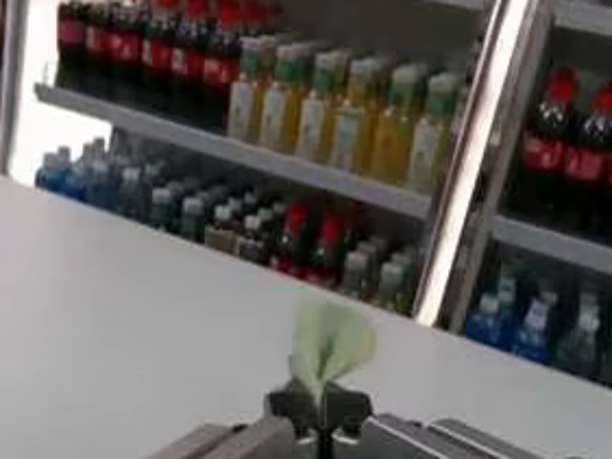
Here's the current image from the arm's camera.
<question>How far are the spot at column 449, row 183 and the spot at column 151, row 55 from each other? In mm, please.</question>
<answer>648 mm</answer>
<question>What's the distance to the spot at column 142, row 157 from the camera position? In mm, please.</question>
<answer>1590 mm</answer>
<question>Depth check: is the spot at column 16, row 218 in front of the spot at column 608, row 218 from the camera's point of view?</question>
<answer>Yes</answer>
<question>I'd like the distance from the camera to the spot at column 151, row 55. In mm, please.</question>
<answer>1396 mm</answer>
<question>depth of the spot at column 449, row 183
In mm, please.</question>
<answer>1110 mm</answer>
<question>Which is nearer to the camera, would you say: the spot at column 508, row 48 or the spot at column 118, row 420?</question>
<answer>The spot at column 118, row 420</answer>
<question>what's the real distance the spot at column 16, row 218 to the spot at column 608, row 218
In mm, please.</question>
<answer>925 mm</answer>
